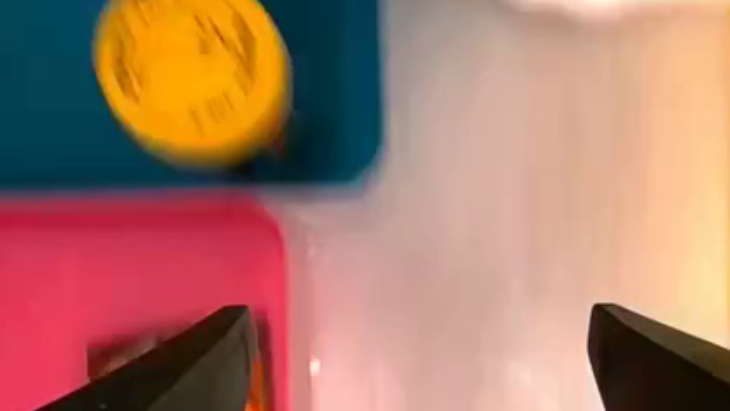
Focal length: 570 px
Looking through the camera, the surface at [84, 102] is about 10.5 in away.
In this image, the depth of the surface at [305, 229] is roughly 10.5 in.
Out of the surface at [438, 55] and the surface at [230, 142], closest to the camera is the surface at [230, 142].
